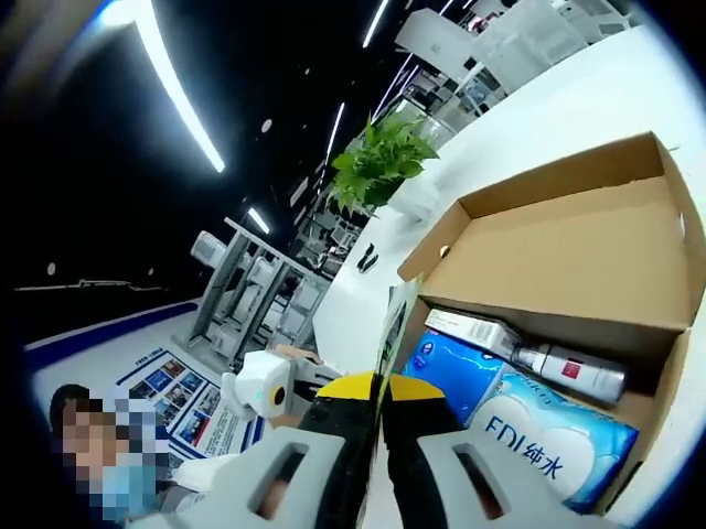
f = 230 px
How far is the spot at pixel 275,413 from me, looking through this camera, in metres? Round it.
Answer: 0.20 metres or so.
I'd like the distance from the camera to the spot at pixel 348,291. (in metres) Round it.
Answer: About 1.12 metres from the camera.
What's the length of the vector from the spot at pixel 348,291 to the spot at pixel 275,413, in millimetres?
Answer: 918 millimetres
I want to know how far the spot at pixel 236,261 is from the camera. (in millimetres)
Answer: Its depth is about 2345 millimetres.
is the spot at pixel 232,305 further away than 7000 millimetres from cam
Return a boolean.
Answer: false
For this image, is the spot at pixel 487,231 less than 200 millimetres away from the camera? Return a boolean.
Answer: false
